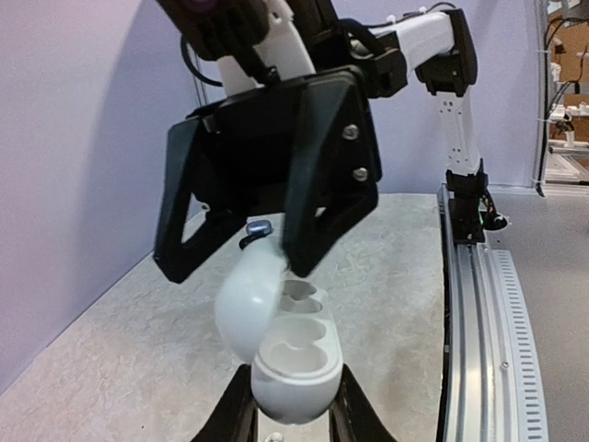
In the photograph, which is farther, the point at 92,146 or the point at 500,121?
the point at 500,121

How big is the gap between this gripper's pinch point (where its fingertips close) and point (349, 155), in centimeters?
9.4

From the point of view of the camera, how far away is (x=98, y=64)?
1.984 feet

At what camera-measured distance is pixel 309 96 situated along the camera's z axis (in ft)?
0.402

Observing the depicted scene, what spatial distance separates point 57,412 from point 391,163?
3.163 feet

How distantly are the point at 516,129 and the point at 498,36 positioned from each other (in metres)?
0.251

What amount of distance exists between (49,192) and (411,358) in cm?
73.4

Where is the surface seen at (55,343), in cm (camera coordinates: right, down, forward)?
(-49.0, 26.4, 48.7)

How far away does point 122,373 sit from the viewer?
0.420 metres

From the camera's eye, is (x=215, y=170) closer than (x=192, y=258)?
No

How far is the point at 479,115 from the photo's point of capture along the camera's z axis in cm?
69.8

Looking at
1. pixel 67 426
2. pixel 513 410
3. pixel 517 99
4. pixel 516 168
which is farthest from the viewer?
pixel 516 168

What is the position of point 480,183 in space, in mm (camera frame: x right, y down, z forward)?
(383, -66, 555)

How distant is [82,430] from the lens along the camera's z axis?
12.43 inches

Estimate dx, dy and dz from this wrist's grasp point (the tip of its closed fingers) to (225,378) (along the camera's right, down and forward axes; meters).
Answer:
(-0.096, 0.178, 0.309)

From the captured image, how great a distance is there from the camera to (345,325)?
0.458 metres

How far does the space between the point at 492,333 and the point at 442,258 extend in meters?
0.203

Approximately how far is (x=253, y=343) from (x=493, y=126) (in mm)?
869

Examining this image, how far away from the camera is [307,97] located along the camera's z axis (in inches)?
4.83

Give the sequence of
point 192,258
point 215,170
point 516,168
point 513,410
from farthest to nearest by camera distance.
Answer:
point 516,168 > point 513,410 > point 215,170 > point 192,258

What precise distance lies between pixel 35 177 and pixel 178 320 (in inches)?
16.56

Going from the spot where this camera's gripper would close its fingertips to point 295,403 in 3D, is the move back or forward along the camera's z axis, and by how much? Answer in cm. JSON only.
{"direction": "back", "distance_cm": 2.7}

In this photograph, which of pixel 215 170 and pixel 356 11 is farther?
pixel 356 11

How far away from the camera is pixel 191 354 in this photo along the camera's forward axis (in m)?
0.447

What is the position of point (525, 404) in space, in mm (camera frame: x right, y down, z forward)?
(282, 227, 257)

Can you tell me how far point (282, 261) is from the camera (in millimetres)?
98

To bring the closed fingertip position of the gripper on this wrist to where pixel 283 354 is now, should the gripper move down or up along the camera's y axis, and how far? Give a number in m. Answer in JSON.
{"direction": "up", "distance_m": 0.019}
